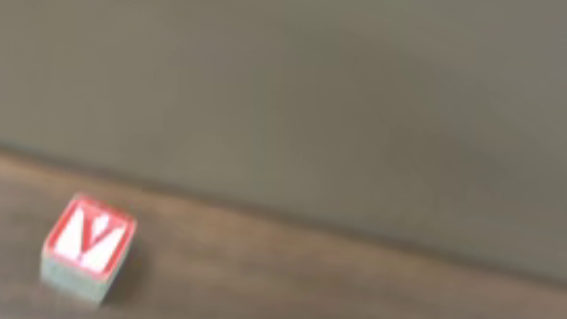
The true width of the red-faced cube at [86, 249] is 31 mm.
